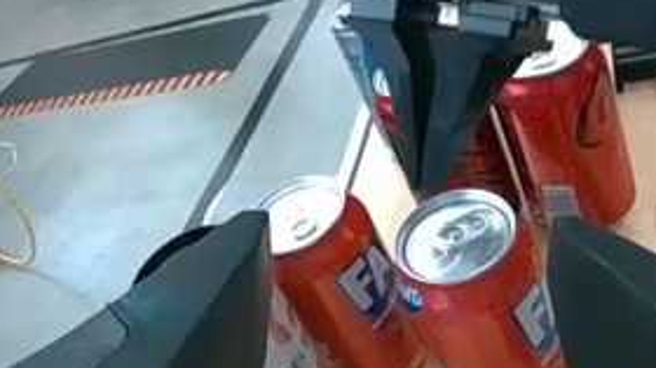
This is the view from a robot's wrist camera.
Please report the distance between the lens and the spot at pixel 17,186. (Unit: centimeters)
Estimated at 285.2 cm.
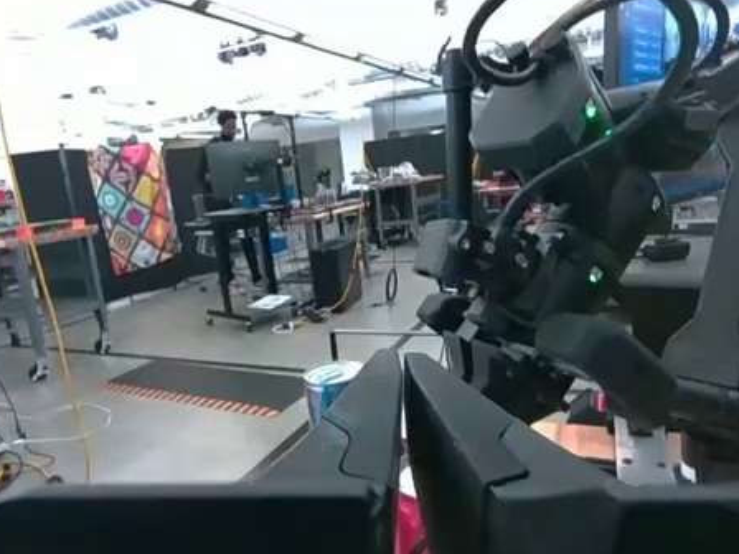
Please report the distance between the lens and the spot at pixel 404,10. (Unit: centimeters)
Estimated at 526.5 cm.
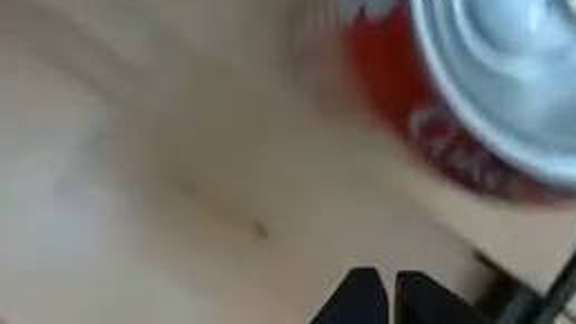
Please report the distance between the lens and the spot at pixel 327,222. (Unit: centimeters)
Estimated at 26.3 cm.
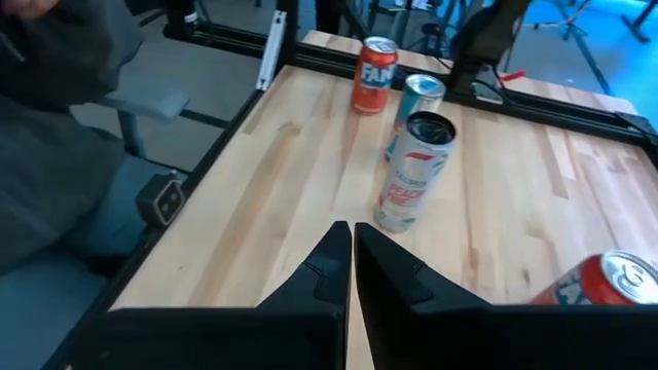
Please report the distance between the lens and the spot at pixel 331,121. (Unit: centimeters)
Estimated at 59.1 cm.
